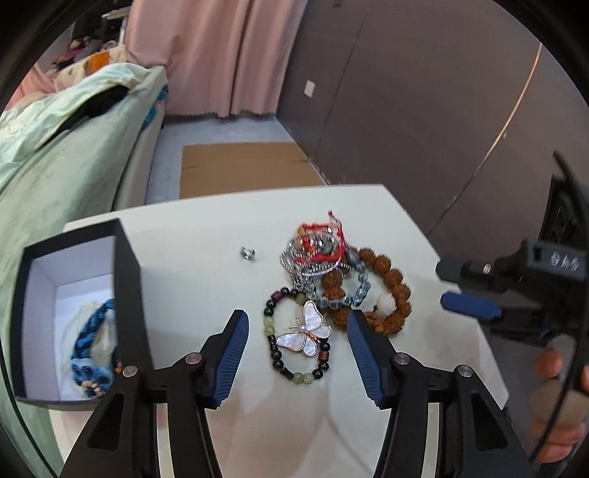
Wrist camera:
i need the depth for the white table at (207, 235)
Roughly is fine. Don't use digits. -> Nineteen centimetres.
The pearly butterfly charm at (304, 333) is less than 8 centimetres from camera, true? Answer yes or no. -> No.
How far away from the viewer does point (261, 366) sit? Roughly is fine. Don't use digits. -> Fourteen centimetres.
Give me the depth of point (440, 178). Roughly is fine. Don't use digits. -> Fifty-one centimetres.
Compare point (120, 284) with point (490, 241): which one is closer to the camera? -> Point (120, 284).
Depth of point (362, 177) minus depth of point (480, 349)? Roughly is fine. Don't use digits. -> Sixty-four centimetres.
